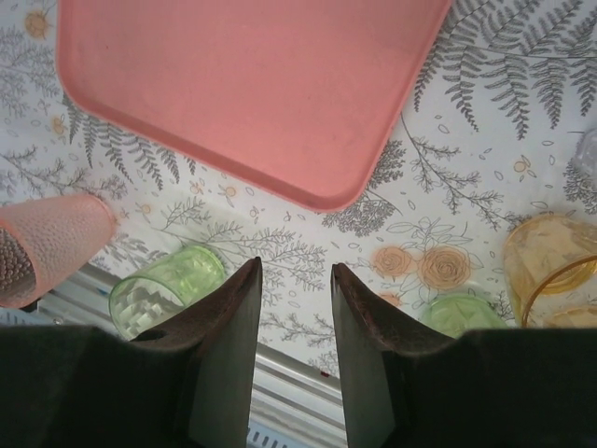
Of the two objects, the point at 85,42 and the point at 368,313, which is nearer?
the point at 368,313

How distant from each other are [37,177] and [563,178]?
1.484ft

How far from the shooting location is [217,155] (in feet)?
0.983

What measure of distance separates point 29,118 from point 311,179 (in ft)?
0.885

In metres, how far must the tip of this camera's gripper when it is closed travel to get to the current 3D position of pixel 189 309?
0.062

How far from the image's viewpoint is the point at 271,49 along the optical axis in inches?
10.31

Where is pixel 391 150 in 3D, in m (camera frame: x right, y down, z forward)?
(0.067, -0.053, 0.270)

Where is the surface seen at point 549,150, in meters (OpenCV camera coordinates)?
(0.169, -0.049, 0.246)

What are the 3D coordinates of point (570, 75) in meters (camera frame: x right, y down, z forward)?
(0.170, -0.093, 0.229)

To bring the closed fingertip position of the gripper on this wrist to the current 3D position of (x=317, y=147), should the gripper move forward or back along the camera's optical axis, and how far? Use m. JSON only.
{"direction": "forward", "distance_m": 0.130}

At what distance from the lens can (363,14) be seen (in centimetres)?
24.1

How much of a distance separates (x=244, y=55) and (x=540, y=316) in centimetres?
30.3

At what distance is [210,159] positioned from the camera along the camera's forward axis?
29.8cm

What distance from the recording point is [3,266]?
0.256 metres

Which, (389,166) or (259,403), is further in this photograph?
(259,403)

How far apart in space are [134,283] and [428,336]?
25.7cm

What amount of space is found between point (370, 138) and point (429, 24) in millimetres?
81

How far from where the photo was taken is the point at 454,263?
11.36 inches

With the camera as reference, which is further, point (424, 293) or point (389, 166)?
point (424, 293)

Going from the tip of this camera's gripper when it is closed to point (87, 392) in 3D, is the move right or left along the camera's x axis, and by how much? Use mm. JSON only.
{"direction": "left", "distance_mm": 18}

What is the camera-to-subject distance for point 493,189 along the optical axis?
0.862 feet

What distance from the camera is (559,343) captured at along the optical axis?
0.034 metres

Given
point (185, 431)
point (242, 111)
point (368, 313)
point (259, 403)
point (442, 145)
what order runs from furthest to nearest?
point (259, 403), point (242, 111), point (442, 145), point (368, 313), point (185, 431)

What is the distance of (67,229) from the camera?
29.8 cm

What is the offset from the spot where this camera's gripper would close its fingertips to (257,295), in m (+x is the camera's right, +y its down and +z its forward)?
(-0.013, 0.007, -0.019)

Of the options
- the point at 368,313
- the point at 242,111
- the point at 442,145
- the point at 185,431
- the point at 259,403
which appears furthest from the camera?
the point at 259,403

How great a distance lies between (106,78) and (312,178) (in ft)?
0.620
